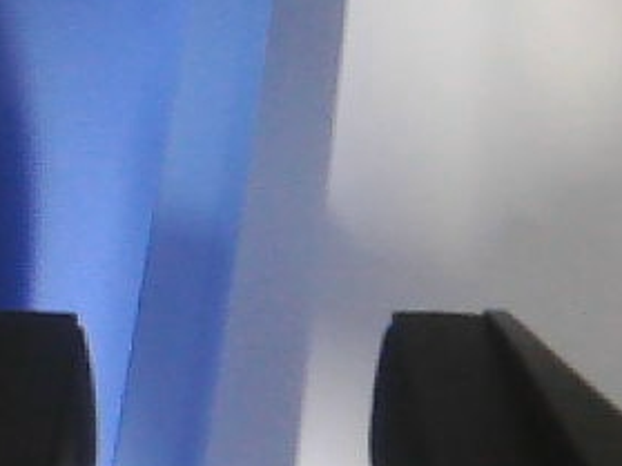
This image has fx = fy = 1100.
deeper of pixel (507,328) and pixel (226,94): pixel (226,94)
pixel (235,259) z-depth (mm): 154
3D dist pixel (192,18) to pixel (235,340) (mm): 48
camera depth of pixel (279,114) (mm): 178
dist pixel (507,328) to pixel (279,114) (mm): 82
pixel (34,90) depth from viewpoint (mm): 200
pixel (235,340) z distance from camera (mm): 158
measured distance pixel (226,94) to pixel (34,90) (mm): 58
